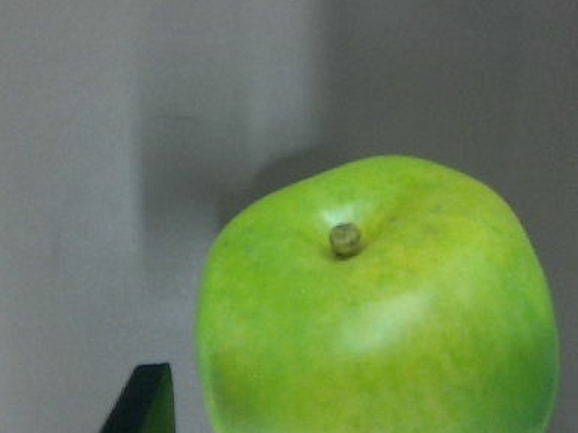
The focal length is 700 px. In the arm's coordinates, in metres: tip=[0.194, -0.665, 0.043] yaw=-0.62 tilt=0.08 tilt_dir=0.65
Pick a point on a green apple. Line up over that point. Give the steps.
Green apple: pixel (379, 342)
Where the gripper would land: (382, 377)
Gap right in the image ≈ -0.003 m
Gap up in the image ≈ 0.016 m
Image right, in the arm's axes = (cos(yaw), sin(yaw)) = (cos(-0.62), sin(-0.62)) = (0.814, -0.581)
Image up, in the arm's axes = (-sin(yaw), cos(yaw)) = (0.581, 0.814)
Move = gap right × image right + gap up × image up = -0.003 × (0.814, -0.581) + 0.016 × (0.581, 0.814) = (0.007, 0.015) m
Target = tip + move = (0.194, -0.665) + (0.007, 0.015) = (0.201, -0.650) m
Distance to move = √(0.007² + 0.015²) = 0.017 m
Lined up before moving (within 0.02 m)? 0.017 < 0.02, so yes
